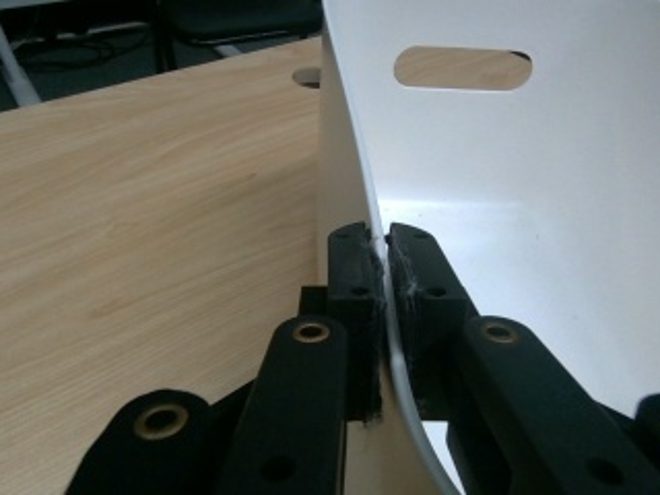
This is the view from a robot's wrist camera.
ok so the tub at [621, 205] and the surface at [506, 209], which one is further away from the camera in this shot The surface at [506, 209].
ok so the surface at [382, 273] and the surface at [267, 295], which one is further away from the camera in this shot The surface at [267, 295].
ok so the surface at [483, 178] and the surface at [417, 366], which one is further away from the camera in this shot The surface at [483, 178].
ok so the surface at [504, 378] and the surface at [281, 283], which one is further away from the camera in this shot The surface at [281, 283].
